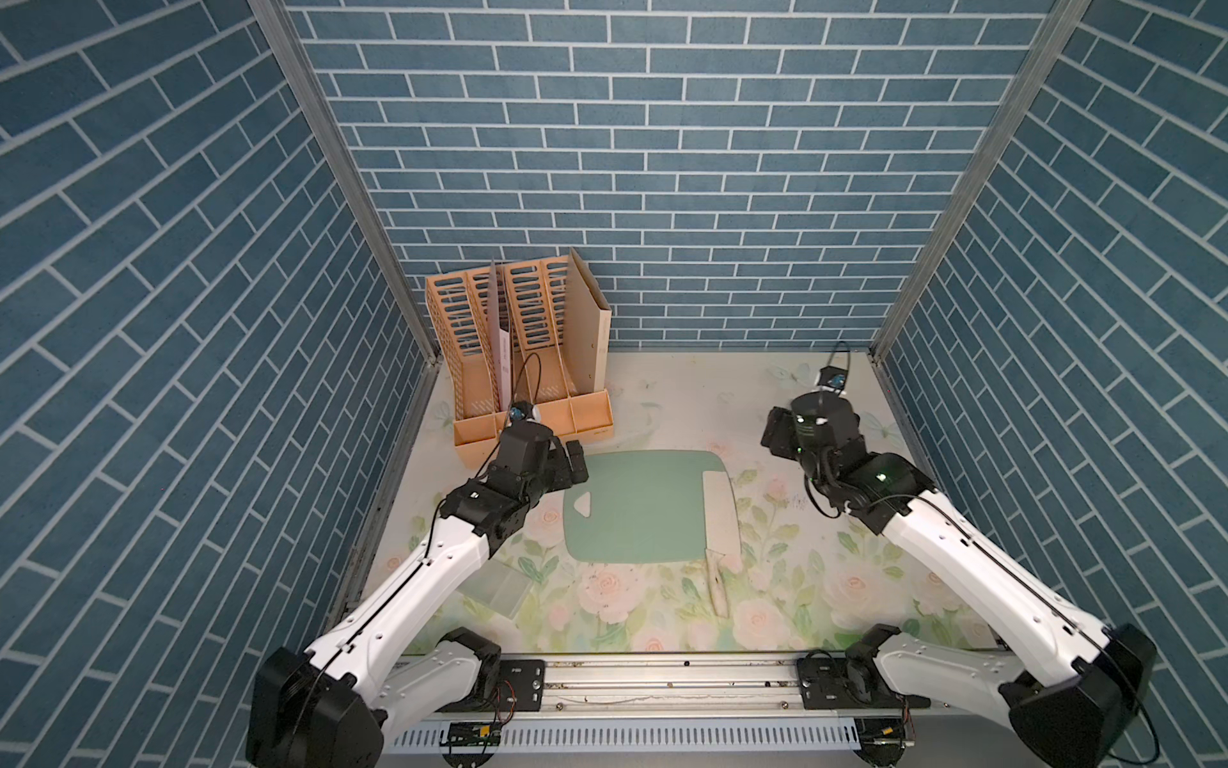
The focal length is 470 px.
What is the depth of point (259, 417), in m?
0.70
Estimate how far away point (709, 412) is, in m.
1.16
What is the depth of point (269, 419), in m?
0.72
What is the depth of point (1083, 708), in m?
0.38
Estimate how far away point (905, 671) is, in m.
0.60
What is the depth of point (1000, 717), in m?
0.48
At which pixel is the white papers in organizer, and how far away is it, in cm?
(501, 340), 86.1 cm
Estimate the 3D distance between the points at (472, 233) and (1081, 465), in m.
1.16
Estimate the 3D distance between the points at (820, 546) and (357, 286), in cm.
105.5
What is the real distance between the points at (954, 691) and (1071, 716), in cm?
16.3
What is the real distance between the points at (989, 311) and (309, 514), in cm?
127.9
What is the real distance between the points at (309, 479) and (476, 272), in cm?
50.6
